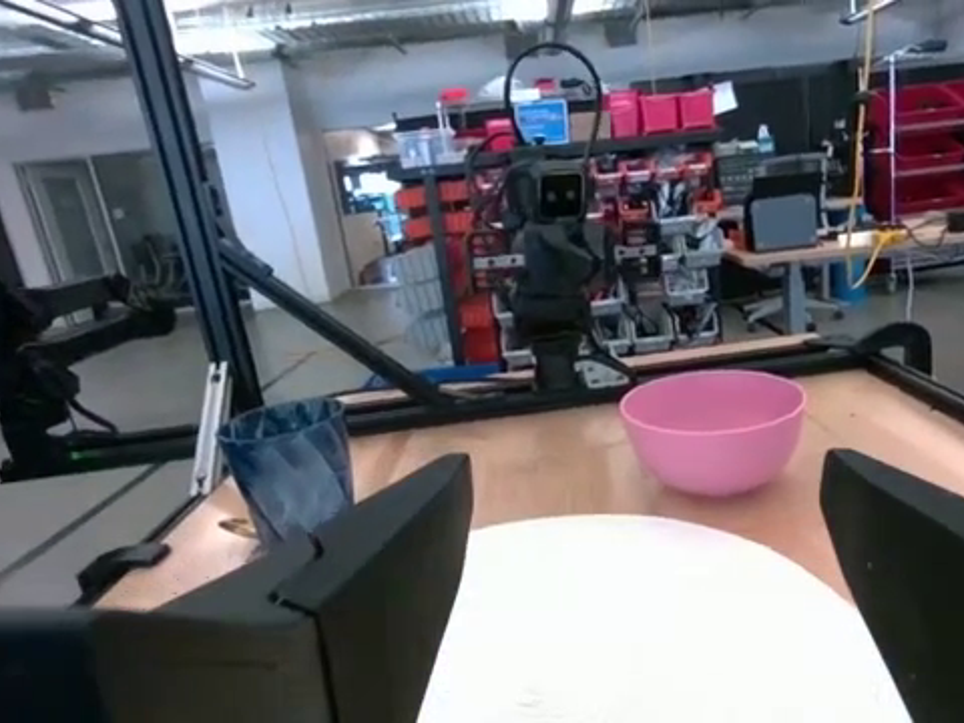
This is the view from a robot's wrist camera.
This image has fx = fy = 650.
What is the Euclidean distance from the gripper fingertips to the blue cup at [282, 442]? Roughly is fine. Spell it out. forty centimetres
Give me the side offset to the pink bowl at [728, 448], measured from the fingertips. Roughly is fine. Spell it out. nine centimetres to the right
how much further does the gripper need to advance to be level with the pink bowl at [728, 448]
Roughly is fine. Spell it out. thirty-two centimetres
